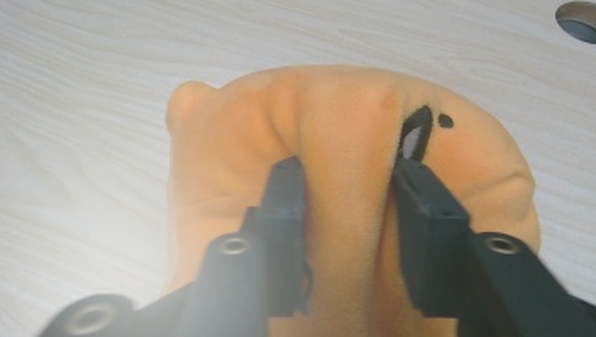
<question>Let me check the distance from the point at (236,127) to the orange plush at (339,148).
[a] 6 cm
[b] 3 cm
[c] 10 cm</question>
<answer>b</answer>
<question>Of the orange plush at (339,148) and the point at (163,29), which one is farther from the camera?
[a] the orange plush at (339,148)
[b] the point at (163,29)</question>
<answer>b</answer>
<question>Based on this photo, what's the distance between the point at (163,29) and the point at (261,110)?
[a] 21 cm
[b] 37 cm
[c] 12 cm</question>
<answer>a</answer>
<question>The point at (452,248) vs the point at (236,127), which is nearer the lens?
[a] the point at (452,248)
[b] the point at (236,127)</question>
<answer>a</answer>
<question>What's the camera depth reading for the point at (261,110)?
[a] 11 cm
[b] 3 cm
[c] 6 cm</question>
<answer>a</answer>
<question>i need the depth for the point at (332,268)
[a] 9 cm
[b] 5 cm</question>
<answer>a</answer>
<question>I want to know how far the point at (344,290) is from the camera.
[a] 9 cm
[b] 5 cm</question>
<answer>a</answer>
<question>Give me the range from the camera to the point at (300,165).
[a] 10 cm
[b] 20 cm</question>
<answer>a</answer>
